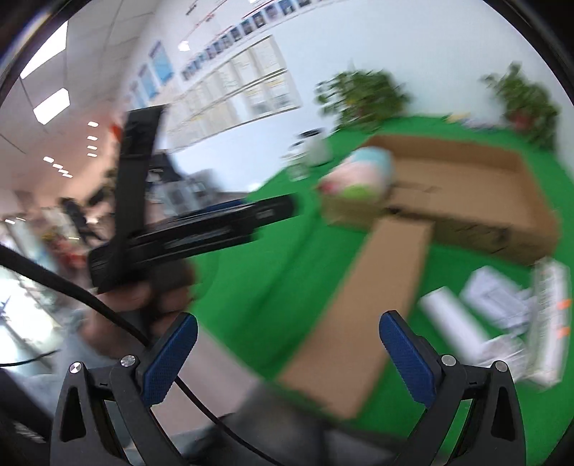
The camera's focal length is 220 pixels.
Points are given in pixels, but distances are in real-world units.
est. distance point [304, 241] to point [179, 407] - 133.6 cm.
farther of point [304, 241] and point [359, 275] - Point [304, 241].
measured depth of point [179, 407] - 97.7 cm.
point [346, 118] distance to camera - 107.4 cm.
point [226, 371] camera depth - 109.6 cm.
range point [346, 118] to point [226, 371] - 160.3 cm.
